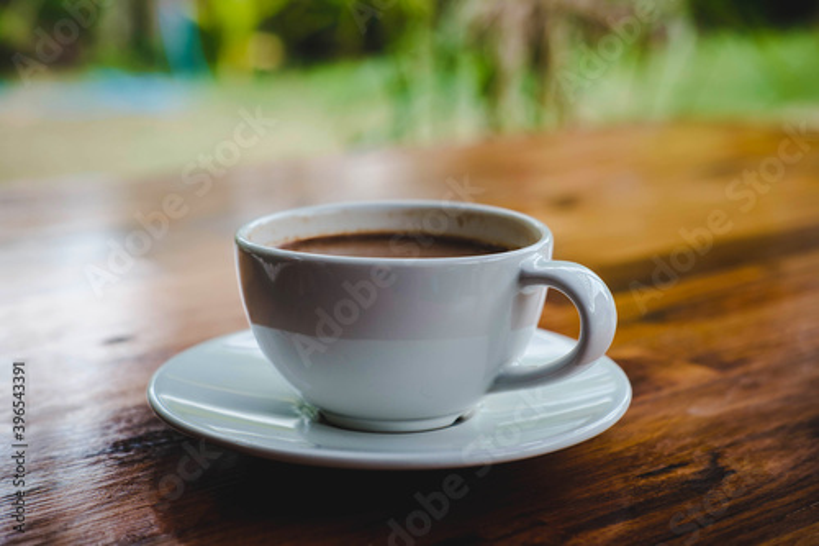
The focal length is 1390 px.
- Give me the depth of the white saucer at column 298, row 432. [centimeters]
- About 42.0 centimeters
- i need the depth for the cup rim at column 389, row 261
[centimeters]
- About 41.0 centimeters
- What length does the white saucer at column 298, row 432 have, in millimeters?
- About 145 millimeters
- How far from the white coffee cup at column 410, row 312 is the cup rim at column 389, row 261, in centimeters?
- About 1.7 centimeters
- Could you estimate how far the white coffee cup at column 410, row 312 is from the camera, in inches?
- About 16.4 inches
